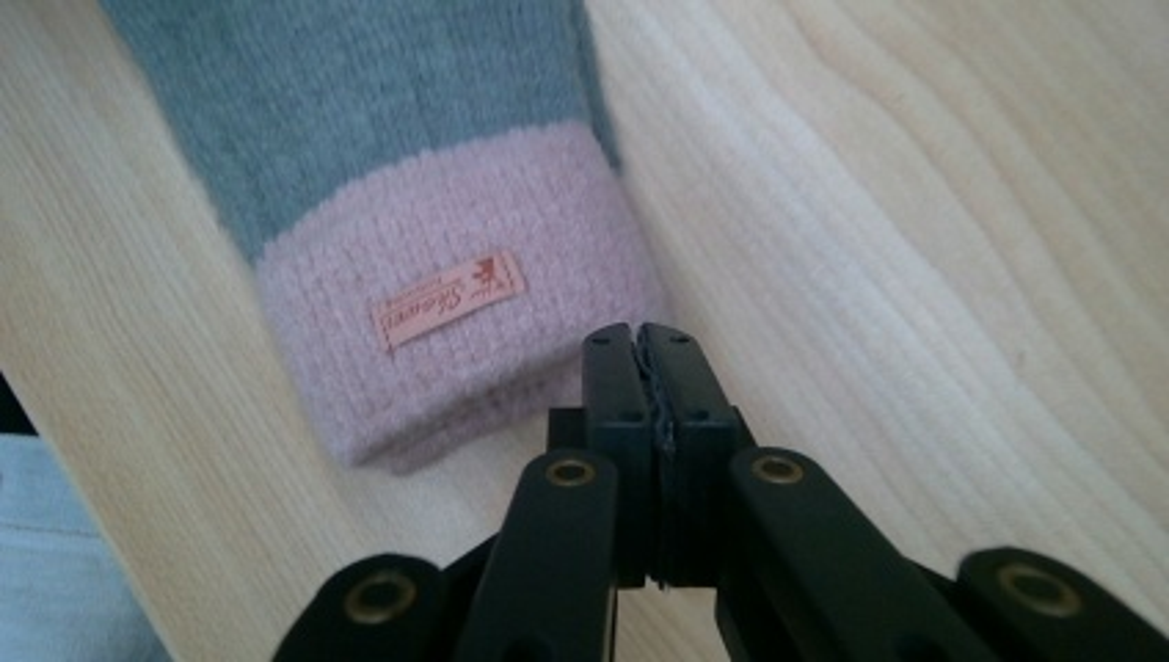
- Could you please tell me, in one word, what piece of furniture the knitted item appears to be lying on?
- Table
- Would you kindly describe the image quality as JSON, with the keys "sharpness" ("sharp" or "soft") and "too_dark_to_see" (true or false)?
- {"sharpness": "soft", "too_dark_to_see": false}
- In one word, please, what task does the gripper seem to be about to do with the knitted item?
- Grasping
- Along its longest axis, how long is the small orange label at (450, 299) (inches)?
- 1.2 in.
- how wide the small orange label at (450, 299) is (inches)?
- 0.4 in.
